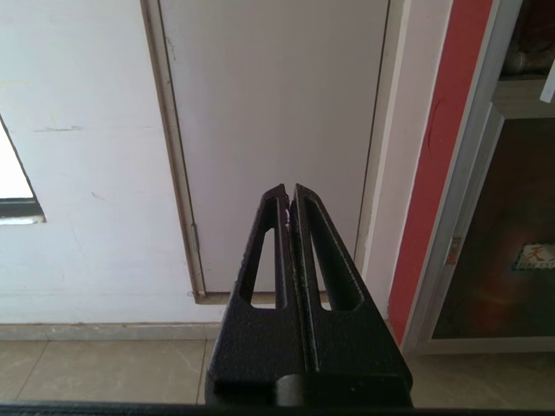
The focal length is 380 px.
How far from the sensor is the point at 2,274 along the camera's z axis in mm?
1271

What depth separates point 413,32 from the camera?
0.85m

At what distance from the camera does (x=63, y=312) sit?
1376 millimetres

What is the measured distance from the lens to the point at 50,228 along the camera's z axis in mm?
1158

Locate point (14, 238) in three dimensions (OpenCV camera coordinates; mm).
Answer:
(-870, 100, 1183)

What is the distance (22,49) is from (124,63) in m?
0.25

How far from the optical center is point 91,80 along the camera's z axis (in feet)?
2.96

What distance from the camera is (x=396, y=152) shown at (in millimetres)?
1005

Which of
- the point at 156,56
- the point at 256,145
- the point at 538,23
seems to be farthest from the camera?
the point at 256,145

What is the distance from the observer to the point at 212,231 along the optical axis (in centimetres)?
119.6

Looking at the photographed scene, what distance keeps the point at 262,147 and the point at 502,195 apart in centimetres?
58.8

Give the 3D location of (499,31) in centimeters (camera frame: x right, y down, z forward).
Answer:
(39.1, -31.2, 68.2)

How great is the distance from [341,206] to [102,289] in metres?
0.89

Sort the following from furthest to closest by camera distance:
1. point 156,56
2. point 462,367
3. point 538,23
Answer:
point 462,367 → point 156,56 → point 538,23

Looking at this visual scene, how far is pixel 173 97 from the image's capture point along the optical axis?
3.141 ft

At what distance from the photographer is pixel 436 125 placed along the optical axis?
2.963 ft

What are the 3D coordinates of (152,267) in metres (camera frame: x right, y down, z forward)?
(-0.423, 0.203, 1.248)

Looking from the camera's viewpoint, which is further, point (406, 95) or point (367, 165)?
point (367, 165)

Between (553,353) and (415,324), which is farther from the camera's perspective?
(553,353)

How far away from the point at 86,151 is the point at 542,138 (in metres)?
1.09

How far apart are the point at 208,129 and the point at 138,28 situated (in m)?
0.29

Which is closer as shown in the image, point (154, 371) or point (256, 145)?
point (256, 145)

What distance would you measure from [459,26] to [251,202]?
0.67 m
